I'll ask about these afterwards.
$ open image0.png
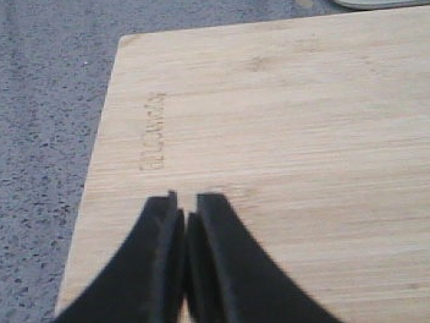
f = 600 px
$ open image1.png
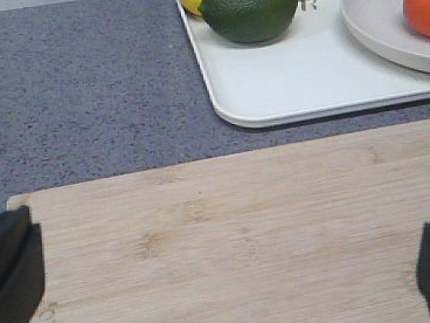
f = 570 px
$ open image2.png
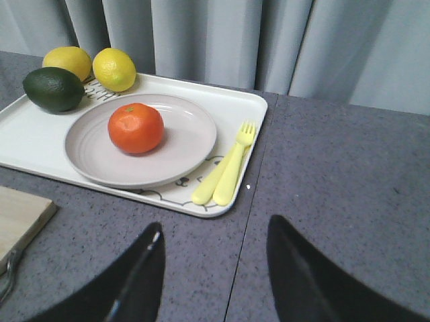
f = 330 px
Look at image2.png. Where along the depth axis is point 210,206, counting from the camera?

14.6 inches

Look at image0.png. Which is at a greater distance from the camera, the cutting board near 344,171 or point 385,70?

point 385,70

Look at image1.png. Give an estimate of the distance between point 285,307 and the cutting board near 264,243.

1.6 inches

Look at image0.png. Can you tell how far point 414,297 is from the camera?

6.9 inches

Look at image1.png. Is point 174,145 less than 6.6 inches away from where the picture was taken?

nope

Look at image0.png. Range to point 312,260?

7.4 inches

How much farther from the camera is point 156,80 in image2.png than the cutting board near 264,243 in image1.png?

10.8 inches

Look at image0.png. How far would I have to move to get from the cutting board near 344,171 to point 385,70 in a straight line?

3.5 inches

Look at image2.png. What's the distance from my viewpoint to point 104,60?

20.9 inches

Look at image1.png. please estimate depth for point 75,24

21.5 inches

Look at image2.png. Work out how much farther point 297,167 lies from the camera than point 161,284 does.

12.9 inches

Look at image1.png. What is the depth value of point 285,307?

11.3 inches

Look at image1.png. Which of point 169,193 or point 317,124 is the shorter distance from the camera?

point 169,193

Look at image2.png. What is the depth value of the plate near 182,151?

17.8 inches

